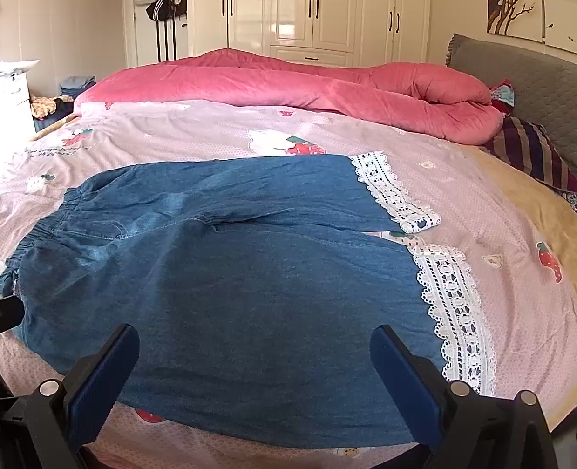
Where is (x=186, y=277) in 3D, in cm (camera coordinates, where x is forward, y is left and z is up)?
(22.7, 8.5, -3.6)

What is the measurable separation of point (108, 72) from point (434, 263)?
3.466 meters

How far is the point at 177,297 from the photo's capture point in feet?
0.686

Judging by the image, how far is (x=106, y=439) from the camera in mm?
160

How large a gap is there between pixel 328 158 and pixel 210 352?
1.217 feet

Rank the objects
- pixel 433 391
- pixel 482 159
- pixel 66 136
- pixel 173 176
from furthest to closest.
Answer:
pixel 482 159 → pixel 66 136 → pixel 173 176 → pixel 433 391

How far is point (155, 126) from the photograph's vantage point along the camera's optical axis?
0.595 meters

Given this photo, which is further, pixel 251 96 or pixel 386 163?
pixel 251 96

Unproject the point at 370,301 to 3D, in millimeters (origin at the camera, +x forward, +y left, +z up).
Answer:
(230, -70, -55)

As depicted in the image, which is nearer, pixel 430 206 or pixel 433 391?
pixel 433 391

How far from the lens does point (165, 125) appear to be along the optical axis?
0.599m

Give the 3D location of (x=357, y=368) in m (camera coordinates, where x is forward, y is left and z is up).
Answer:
(0.186, -0.052, -0.095)

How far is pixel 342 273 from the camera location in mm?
253

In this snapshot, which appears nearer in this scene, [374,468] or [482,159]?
[374,468]

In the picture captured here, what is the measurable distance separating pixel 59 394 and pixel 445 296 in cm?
27.8

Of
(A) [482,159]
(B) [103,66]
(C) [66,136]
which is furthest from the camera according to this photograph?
(B) [103,66]

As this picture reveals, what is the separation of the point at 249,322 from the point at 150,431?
117mm

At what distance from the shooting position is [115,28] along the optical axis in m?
2.192

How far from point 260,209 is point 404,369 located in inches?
9.60

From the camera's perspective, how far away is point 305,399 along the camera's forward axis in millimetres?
169

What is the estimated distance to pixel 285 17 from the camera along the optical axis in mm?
2113

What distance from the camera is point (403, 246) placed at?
281 millimetres

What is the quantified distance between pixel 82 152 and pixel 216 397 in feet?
1.925
